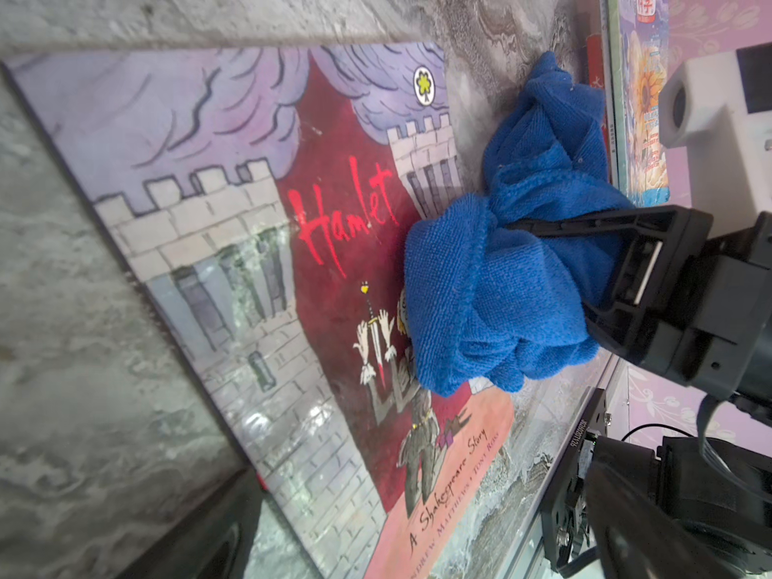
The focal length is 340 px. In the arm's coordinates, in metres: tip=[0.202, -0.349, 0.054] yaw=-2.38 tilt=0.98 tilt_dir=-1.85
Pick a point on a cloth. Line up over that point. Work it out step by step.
Cloth: pixel (499, 287)
Where the gripper would land: (336, 442)
Error right in the picture ≈ 0.053 m
Error up in the picture ≈ 0.051 m
Picture right, in the arm's axes = (cos(yaw), sin(yaw)) = (cos(-2.38), sin(-2.38)) = (-0.724, -0.690)
Picture up, in the arm's axes = (-sin(yaw), cos(yaw)) = (0.690, -0.724)
Move = error right * picture right + error up * picture up = 0.053 * (-0.724, -0.690) + 0.051 * (0.690, -0.724) = (-0.003, -0.073) m
New position = tip + move = (0.202, -0.349) + (-0.003, -0.073) = (0.199, -0.422) m
Distance to move = sqrt((-0.003)^2 + (-0.073)^2) = 0.073 m
Lined up before moving (within 0.02 m)? 0.073 >= 0.02, so no
